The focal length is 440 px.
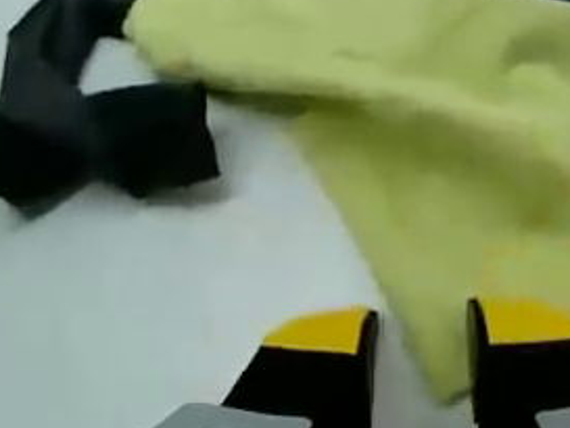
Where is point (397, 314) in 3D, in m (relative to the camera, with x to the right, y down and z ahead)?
(0.032, 0.031, 0.128)

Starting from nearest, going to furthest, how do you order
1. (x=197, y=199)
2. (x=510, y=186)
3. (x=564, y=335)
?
(x=564, y=335)
(x=510, y=186)
(x=197, y=199)

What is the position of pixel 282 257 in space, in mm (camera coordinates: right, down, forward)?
(-1, 15, 150)

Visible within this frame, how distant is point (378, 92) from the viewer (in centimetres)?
14.1

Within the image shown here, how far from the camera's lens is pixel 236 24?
197 millimetres

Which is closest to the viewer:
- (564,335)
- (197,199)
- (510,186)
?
(564,335)

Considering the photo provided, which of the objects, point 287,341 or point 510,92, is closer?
point 287,341

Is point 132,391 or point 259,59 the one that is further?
point 259,59

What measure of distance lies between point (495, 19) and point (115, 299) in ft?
0.598

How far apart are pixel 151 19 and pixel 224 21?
46 mm

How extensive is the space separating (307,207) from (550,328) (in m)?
0.090

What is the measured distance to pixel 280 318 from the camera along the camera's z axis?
14.1cm

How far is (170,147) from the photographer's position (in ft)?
0.523

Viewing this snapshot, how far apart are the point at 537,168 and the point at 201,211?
0.386ft

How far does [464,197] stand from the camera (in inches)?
5.19

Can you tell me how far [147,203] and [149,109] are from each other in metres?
0.037

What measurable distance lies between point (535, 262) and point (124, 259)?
5.73 inches

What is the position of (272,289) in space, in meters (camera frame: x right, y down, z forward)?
(-0.005, 0.025, 0.146)

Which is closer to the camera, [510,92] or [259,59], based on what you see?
[510,92]

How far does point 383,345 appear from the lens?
12.9 centimetres

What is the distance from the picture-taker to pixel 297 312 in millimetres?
141

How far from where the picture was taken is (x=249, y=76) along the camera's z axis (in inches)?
6.94

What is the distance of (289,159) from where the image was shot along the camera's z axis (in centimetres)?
16.5
